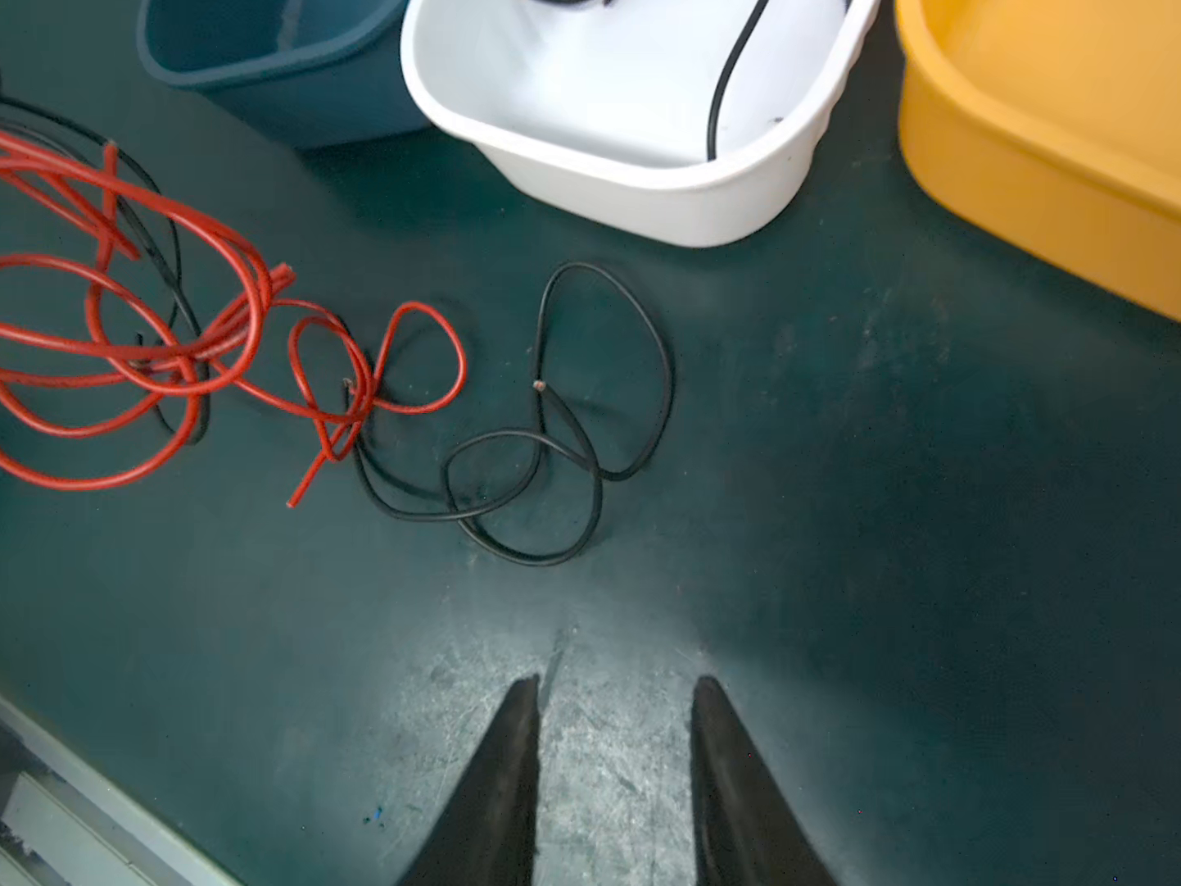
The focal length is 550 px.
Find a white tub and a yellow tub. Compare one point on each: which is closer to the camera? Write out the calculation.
White tub: at (579, 92), depth ≈ 25.6 cm
Yellow tub: at (1136, 115), depth ≈ 18.7 cm
Depths: 18.7 < 25.6
Closer: yellow tub
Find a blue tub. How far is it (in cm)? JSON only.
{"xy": [273, 3], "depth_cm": 32.1}
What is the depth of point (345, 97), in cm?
24.6
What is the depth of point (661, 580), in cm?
20.1
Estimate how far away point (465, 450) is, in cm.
23.6
